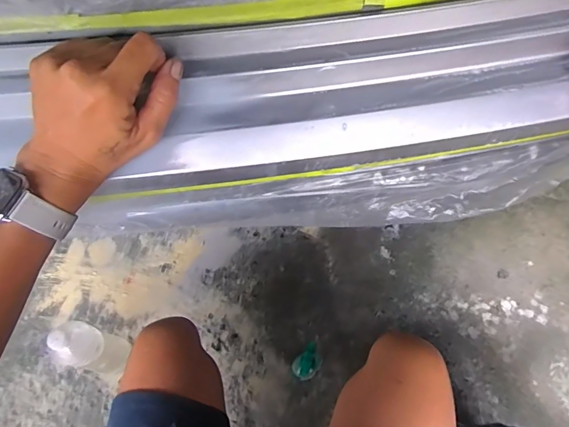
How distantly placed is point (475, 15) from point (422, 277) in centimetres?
70.4

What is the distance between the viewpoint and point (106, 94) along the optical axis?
0.279 meters

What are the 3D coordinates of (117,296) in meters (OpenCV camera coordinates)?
(-0.387, 0.192, 0.941)

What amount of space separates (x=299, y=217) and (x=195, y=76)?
19.7 centimetres

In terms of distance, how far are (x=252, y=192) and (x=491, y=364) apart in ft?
2.486

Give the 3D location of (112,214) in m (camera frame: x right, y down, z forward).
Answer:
(-0.178, 0.002, 0.421)

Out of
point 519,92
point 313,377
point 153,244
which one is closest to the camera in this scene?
point 519,92

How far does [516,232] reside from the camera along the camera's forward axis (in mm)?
992

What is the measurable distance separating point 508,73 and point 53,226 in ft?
1.358

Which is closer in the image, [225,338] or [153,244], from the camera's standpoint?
[225,338]

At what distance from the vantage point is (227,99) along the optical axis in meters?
0.352

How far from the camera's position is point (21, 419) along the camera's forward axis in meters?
0.844

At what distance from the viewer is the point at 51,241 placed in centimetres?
32.2

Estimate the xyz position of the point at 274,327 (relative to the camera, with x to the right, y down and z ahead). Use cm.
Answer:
(-2.2, 25.7, 91.9)

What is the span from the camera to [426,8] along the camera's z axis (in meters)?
0.343

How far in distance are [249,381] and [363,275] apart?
35.4cm

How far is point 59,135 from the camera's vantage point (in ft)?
0.999

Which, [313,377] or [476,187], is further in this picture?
[313,377]

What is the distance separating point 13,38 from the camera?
329mm

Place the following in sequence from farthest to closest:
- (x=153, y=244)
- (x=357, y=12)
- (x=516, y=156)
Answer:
(x=153, y=244) > (x=516, y=156) > (x=357, y=12)

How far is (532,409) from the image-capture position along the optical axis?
844mm

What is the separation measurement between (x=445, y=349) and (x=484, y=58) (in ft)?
2.312

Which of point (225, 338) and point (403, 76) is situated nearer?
point (403, 76)
